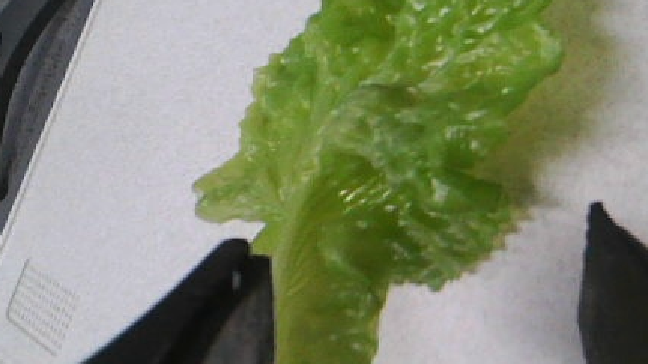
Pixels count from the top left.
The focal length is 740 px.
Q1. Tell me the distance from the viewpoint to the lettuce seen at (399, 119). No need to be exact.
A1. 0.18 meters

